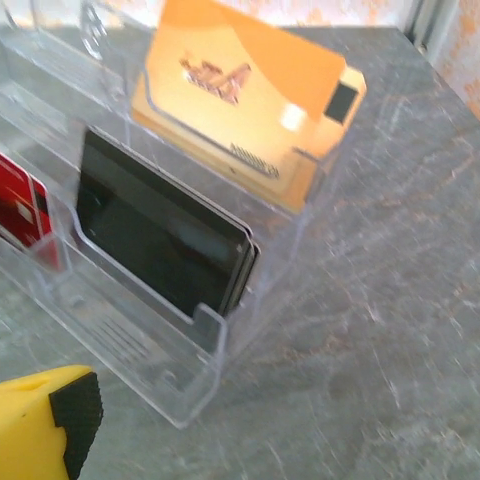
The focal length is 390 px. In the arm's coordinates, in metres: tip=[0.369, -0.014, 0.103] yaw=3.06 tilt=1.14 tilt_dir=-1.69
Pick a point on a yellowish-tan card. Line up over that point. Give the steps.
Yellowish-tan card: pixel (239, 90)
Spot straight below the gripper: (274, 455)
Offset right in the picture ≈ -0.022 m
Offset up in the picture ≈ 0.110 m
Picture right, in the arm's axes = (cos(yaw), sin(yaw)) = (cos(3.06), sin(3.06)) = (-0.997, 0.082)
Picture up, in the arm's axes = (-sin(yaw), cos(yaw)) = (-0.082, -0.997)
Move = offset right * picture right + offset up * picture up = -0.022 * (-0.997, 0.082) + 0.110 * (-0.082, -0.997) = (0.013, -0.111) m
Goal = tip + move = (0.369, -0.014) + (0.013, -0.111) = (0.382, -0.125) m
Distance to move = sqrt(0.013^2 + (-0.111)^2) = 0.112 m
Lined up already (within 0.02 m)? 0.112 >= 0.02, so no
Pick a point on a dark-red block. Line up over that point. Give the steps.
Dark-red block: pixel (4, 200)
Spot straight below the gripper: (274, 455)
Offset right in the picture ≈ -0.138 m
Offset up in the picture ≈ 0.102 m
Picture right, in the arm's axes = (cos(yaw), sin(yaw)) = (cos(3.06), sin(3.06)) = (-0.997, 0.082)
Picture up, in the arm's axes = (-sin(yaw), cos(yaw)) = (-0.082, -0.997)
Move = offset right * picture right + offset up * picture up = -0.138 * (-0.997, 0.082) + 0.102 * (-0.082, -0.997) = (0.129, -0.113) m
Goal = tip + move = (0.369, -0.014) + (0.129, -0.113) = (0.498, -0.127) m
Distance to move = sqrt(0.129^2 + (-0.113)^2) = 0.171 m
Lined up already (within 0.02 m)? 0.171 >= 0.02, so no
